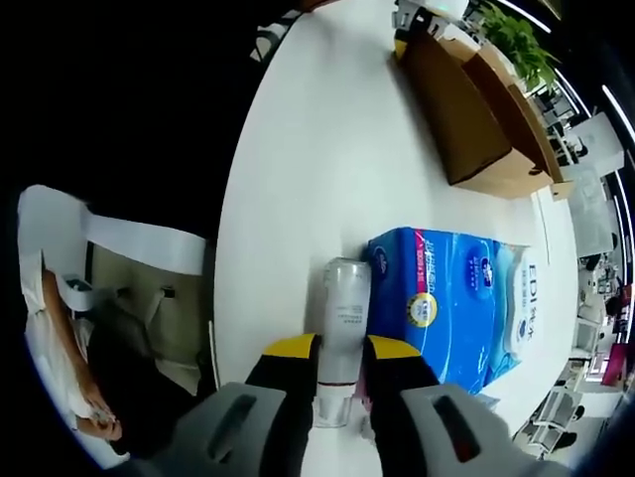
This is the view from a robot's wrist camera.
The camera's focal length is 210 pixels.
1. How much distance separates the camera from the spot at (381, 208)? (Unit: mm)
It's roughly 174 mm from the lens.
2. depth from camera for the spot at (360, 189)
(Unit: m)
Depth: 0.173 m.
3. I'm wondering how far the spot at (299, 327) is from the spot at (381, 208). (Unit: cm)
Around 11.7 cm.
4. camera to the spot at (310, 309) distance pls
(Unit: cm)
Around 14.6 cm.
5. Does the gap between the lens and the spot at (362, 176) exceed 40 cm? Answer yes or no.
No
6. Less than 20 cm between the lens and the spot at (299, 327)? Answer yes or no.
Yes
